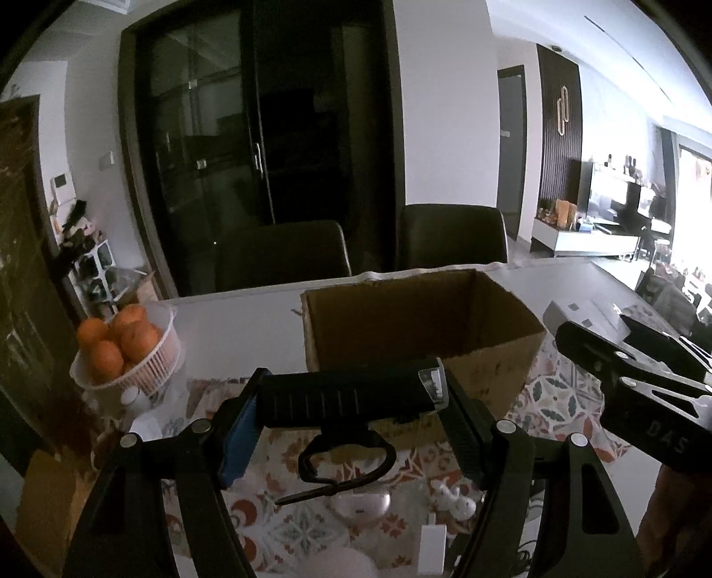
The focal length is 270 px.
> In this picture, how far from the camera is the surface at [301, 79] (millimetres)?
1102 mm
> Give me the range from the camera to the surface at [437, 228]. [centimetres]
81.7 cm
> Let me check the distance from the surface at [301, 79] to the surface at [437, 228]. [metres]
1.158 m
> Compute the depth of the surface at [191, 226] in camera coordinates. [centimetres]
141.6 cm
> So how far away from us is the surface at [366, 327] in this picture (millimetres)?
341 mm
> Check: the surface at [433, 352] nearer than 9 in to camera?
No
